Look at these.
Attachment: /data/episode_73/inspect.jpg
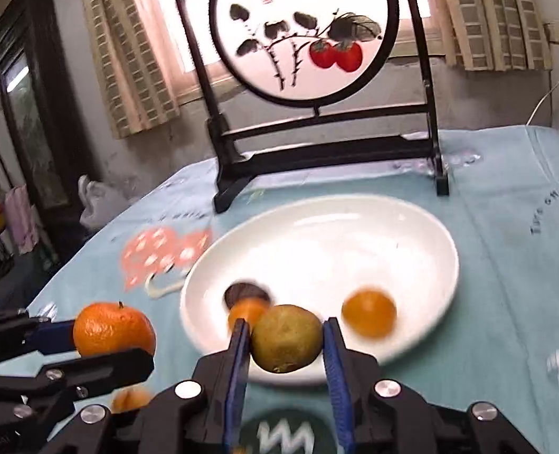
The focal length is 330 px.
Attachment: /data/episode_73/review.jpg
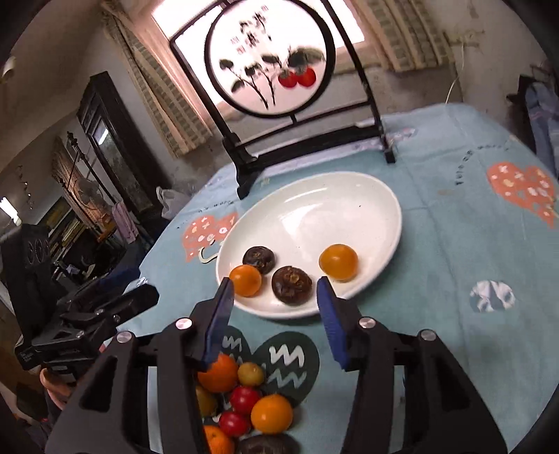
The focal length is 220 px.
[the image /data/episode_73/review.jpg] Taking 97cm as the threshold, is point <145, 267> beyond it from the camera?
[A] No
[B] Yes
A
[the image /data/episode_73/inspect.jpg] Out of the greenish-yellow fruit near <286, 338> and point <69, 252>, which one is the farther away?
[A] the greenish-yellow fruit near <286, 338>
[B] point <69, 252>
B
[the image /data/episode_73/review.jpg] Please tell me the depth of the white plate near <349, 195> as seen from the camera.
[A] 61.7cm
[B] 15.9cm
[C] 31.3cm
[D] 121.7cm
C
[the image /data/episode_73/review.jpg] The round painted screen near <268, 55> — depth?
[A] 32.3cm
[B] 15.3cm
A
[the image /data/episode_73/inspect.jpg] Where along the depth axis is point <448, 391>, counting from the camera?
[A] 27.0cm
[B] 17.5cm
B
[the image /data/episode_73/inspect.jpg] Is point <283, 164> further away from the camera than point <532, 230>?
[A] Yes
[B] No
A
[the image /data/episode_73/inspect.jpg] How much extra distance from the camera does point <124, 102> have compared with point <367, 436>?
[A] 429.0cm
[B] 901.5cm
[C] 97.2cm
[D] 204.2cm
C
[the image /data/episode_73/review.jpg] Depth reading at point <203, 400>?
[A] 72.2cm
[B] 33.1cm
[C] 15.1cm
C
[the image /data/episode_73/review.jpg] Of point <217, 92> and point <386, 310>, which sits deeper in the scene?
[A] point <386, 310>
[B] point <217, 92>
B
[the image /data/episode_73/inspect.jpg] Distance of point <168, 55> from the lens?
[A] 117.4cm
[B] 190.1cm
A
